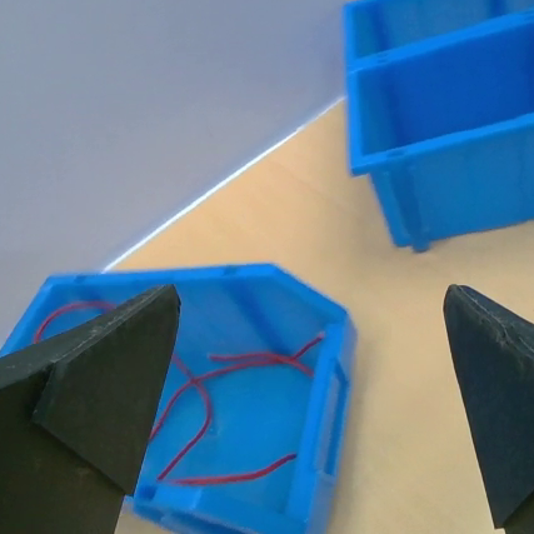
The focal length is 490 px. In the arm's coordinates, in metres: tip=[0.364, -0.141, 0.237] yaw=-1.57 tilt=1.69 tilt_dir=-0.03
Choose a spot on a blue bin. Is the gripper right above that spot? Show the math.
Blue bin: pixel (533, 136)
Going straight down, the gripper lands at: (441, 515)
Error right in the picture ~ 0.119 m
Error up in the picture ~ 0.207 m
Picture right, in the arm's axes = (cos(yaw), sin(yaw)) = (cos(-1.57), sin(-1.57)) = (0.001, -1.000)
Picture up, in the arm's axes = (-sin(yaw), cos(yaw)) = (1.000, 0.001)
Move = error right * picture right + error up * picture up = 0.119 * (0.001, -1.000) + 0.207 * (1.000, 0.001) = (0.207, -0.119) m
Goal = tip + move = (0.364, -0.141) + (0.207, -0.119) = (0.571, -0.260) m
Length of the move = sqrt(0.207**2 + (-0.119)**2) = 0.239 m
Lined up (within 0.02 m)? 0.239 >= 0.02, so no
